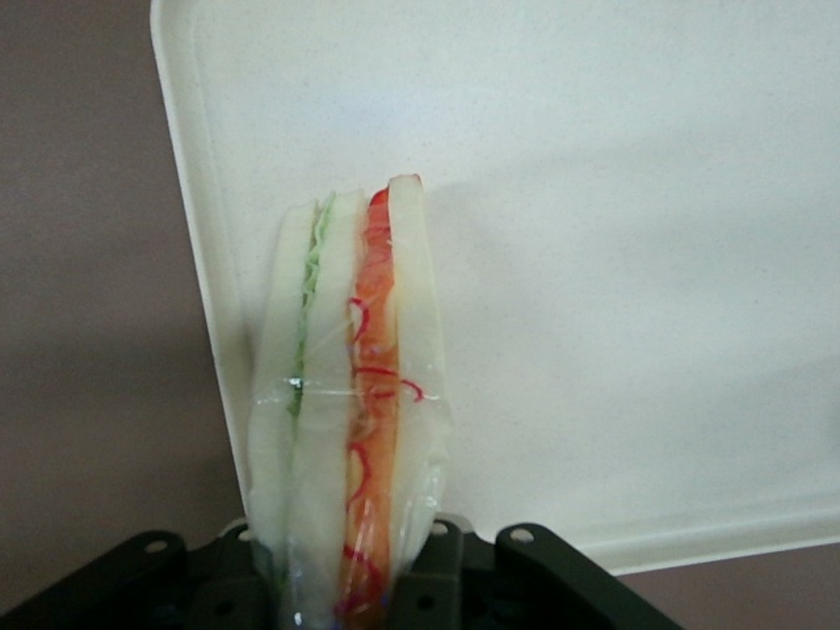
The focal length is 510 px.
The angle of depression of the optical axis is 79°.
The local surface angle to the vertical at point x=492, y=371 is 90°.
